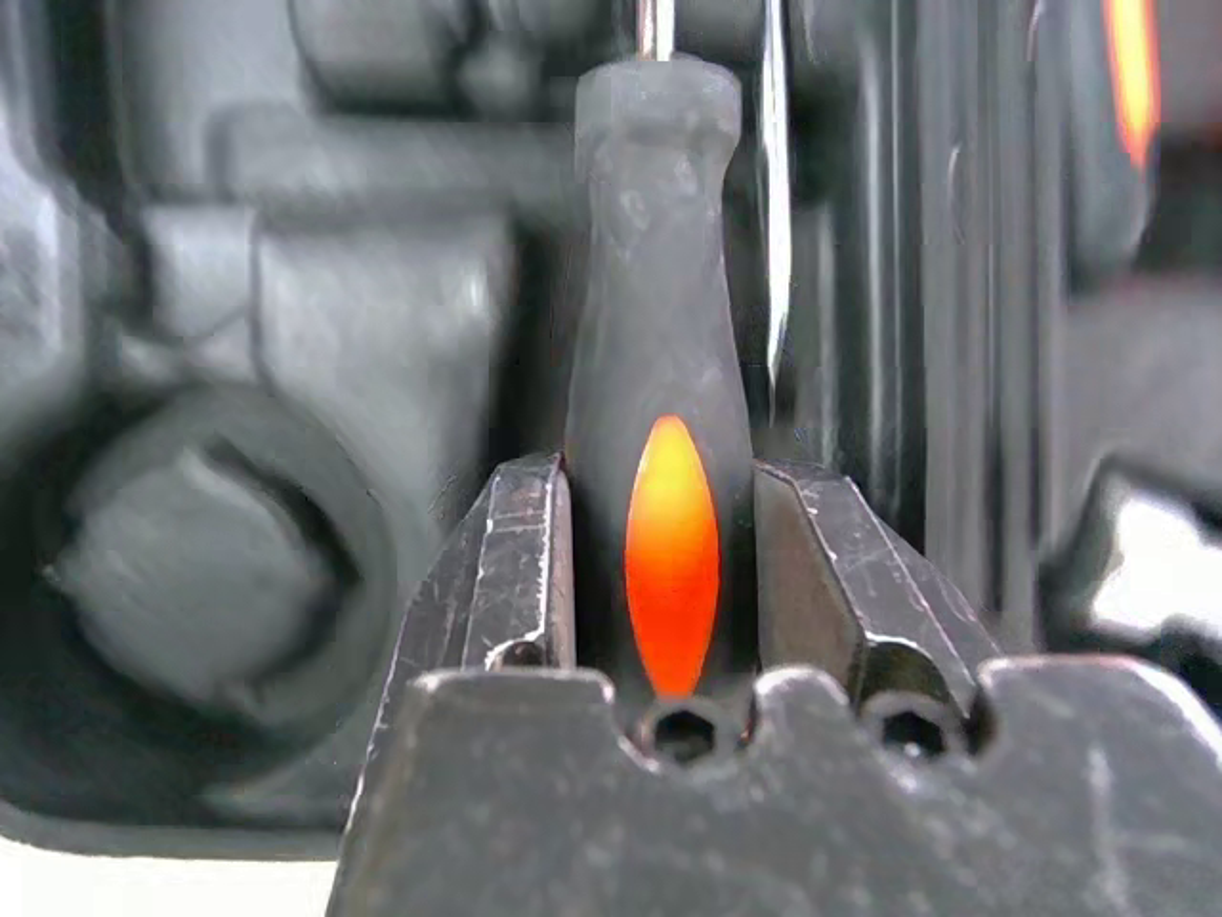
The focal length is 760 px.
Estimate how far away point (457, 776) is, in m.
0.04
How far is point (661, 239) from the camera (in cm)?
8.9
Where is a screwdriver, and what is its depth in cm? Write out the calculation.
Location: (655, 430)
Edges: (576, 355), (736, 350)
Apparent size = sqrt((736 - 576)**2 + (355 - 350)**2) = 160 px
Real size ~ 1.9 cm
Distance from the camera = focal length * real size / apparent size = 760 * 1.9 / 160 = 9.0 cm
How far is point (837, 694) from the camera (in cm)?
5.3
